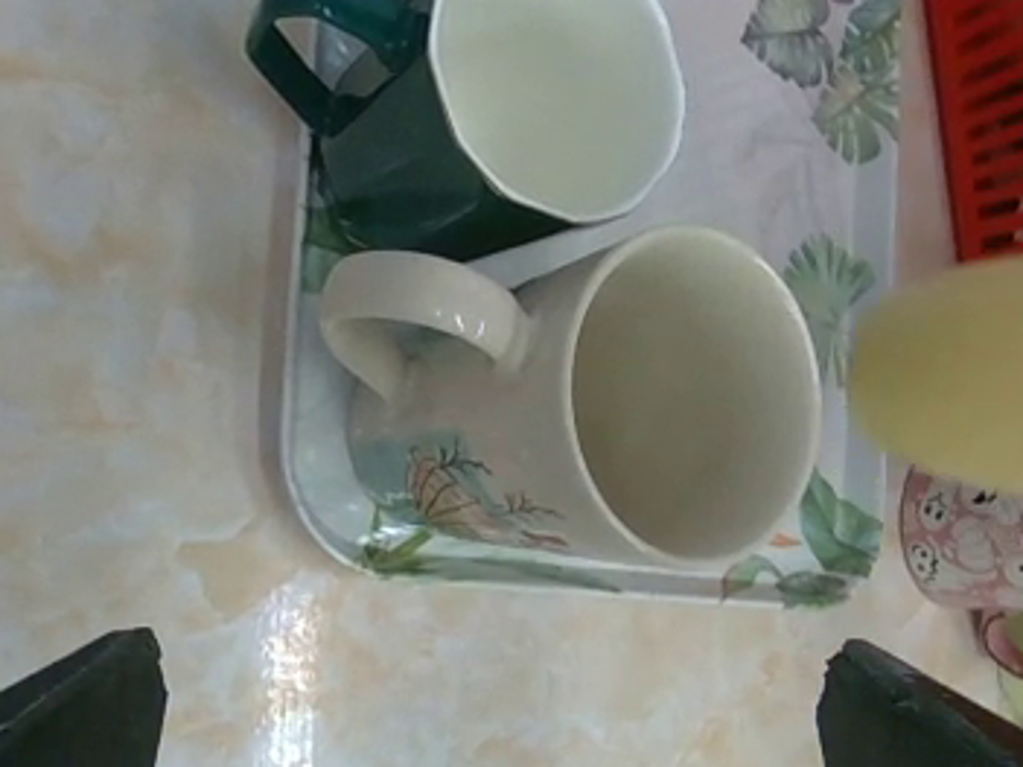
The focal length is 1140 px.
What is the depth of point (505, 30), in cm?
32.3
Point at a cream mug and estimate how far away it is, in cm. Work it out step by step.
Position in the image: (625, 412)
Edges: (351, 425), (816, 387)
Size in pixels = √((816 − 351)² + (425 − 387)²) = 467 px
Real size ≈ 15.1 cm
Depth = focal length × real size ÷ size in pixels = 1140 × 15.1 ÷ 467 = 36.9 cm
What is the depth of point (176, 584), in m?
0.368
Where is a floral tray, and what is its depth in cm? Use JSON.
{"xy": [788, 18], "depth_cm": 52.9}
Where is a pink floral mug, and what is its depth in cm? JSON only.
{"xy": [995, 552], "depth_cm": 53.4}
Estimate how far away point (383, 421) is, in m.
0.367
